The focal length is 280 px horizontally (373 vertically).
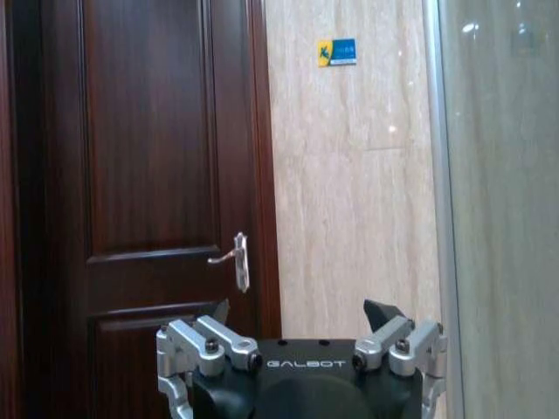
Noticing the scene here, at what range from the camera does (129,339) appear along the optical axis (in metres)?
0.907

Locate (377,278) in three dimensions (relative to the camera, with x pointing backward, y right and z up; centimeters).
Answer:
(-86.4, 28.0, -15.1)

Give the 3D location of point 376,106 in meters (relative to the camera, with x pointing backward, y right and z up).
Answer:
(-0.891, 0.285, 0.247)

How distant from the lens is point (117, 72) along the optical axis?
944 millimetres

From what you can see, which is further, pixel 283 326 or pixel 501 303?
pixel 283 326

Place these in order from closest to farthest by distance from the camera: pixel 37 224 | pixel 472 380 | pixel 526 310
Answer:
pixel 526 310 < pixel 472 380 < pixel 37 224

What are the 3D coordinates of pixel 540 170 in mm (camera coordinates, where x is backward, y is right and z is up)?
(-591, 525, 64)

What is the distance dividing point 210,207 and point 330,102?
1.506ft

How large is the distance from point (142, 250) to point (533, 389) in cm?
106.1

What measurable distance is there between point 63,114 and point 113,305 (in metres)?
0.499

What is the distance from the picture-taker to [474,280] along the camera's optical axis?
2.530 ft

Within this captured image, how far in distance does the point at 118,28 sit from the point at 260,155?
0.603 metres

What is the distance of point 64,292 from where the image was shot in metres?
0.905

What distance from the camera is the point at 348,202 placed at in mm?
870

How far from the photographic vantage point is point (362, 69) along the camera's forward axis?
2.937 feet

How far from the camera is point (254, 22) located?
34.25 inches

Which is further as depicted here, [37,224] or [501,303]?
[37,224]

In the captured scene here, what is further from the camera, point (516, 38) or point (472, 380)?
point (472, 380)

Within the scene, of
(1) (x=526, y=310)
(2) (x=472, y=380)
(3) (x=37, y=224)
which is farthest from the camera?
(3) (x=37, y=224)

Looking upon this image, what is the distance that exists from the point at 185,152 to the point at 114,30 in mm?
390

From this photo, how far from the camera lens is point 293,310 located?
0.849 m

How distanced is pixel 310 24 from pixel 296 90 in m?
0.167

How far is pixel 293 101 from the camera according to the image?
0.878 metres
